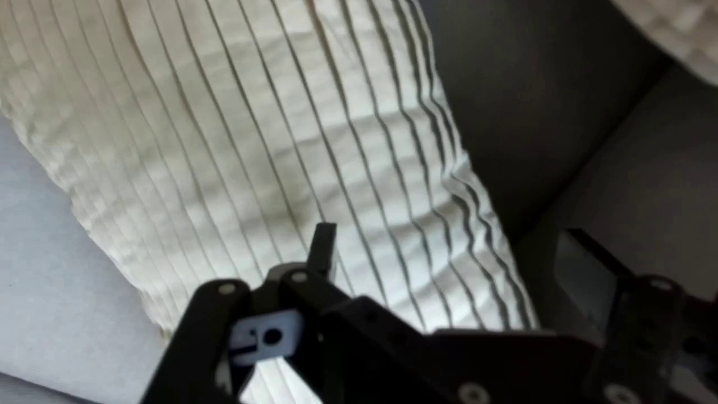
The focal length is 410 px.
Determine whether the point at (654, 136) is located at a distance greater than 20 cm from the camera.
yes
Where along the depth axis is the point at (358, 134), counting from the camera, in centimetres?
The point at (358, 134) sits about 18.5 cm away.
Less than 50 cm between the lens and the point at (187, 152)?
yes
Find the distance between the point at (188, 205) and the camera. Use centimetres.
Estimated at 19.6 cm.
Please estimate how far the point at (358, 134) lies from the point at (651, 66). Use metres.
The distance is about 0.254 m.
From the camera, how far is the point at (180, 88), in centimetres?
Roughly 18.4 cm.
